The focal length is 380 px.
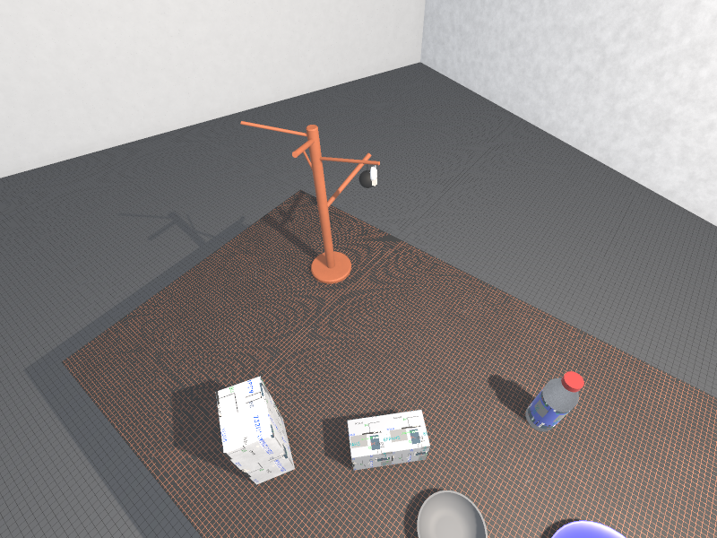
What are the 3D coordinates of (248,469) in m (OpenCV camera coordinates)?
(-0.178, 0.325, 0.610)

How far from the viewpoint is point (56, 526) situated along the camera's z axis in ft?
4.245

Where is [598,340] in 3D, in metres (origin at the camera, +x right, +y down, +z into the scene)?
(0.538, 0.160, 0.843)

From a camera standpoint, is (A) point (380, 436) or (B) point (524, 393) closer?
(A) point (380, 436)

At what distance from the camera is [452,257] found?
6.699 feet

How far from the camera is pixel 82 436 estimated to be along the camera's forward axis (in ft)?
4.893

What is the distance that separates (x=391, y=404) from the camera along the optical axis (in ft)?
2.511

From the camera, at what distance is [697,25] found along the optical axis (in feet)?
6.112

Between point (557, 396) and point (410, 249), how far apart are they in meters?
0.532

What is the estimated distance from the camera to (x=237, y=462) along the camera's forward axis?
0.572 m

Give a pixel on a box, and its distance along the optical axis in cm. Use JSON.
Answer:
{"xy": [254, 430], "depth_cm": 55.1}

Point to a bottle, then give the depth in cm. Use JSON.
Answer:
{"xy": [555, 402], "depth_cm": 63.6}

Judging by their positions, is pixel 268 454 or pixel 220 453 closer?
pixel 268 454

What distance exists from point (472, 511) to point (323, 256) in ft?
2.149

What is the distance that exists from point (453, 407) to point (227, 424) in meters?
0.436

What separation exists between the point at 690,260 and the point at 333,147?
2.270 metres

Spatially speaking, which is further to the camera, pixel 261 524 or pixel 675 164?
pixel 675 164

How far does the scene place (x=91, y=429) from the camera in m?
1.508

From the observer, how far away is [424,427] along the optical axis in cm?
65.3
